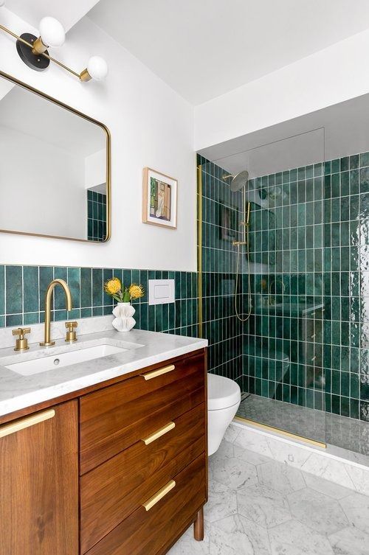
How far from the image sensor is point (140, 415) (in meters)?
1.00

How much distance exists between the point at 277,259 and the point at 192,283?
2.14ft

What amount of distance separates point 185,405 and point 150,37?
1959mm

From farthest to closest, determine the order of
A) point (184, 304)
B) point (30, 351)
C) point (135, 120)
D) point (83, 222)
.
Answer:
point (184, 304) > point (135, 120) > point (83, 222) > point (30, 351)

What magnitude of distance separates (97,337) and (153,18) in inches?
66.2

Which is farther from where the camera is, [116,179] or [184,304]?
[184,304]

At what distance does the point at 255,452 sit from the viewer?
2.03 m

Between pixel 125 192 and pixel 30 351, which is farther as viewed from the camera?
pixel 125 192

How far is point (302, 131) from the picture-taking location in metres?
2.00

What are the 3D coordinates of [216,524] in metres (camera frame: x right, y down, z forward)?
(0.15, 1.19, 1.42)

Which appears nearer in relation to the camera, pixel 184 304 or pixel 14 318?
pixel 14 318

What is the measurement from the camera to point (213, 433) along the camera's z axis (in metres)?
1.70

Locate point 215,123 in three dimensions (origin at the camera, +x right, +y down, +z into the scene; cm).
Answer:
(24, -116, 223)

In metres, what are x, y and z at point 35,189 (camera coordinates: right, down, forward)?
(-0.66, -0.39, 1.32)

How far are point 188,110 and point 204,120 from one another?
147 mm

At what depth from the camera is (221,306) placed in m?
2.41

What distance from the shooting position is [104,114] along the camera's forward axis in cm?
162

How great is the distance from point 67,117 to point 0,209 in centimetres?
59

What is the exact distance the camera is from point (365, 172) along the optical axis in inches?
96.0

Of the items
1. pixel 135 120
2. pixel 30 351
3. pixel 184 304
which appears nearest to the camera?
pixel 30 351

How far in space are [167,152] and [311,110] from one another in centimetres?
94

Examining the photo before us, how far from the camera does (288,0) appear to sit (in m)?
1.45

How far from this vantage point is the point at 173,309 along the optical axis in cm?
208
